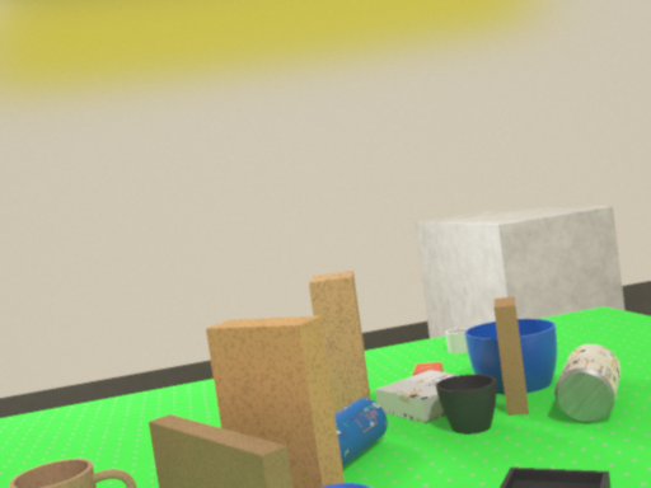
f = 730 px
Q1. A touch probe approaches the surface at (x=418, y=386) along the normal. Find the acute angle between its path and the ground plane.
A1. 90 degrees.

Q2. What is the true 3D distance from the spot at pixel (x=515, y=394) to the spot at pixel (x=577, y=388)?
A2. 9 centimetres.

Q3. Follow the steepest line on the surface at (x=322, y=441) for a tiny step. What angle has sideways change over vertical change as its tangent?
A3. 1 degree.

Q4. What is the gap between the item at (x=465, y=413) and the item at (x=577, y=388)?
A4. 7 centimetres.

